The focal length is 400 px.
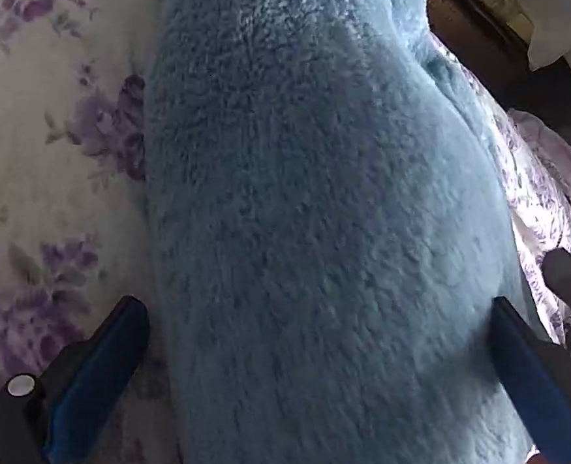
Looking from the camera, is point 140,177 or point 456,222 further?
point 140,177

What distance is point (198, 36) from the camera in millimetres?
97

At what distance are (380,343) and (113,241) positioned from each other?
8.3 centimetres

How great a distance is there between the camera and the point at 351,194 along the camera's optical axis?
0.280 feet

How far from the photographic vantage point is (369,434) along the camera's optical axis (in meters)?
0.075

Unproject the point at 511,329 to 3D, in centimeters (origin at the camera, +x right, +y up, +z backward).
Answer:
(5.6, -2.6, -8.7)

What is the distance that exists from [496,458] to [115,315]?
10.6cm

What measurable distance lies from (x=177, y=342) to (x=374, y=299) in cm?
4.9

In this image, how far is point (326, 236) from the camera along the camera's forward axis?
84mm

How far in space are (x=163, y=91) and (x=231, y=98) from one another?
22mm

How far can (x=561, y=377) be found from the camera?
0.221 feet

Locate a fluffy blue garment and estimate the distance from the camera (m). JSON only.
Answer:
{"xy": [319, 218], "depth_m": 0.085}

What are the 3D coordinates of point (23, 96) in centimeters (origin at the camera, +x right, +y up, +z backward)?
(-8.5, 4.0, -10.3)

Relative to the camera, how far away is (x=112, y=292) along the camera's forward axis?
0.111 metres

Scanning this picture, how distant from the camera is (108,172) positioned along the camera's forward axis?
120 mm

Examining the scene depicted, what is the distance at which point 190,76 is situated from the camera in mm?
98

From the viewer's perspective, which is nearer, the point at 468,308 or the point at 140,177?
the point at 468,308

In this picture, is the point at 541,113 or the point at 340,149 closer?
the point at 340,149
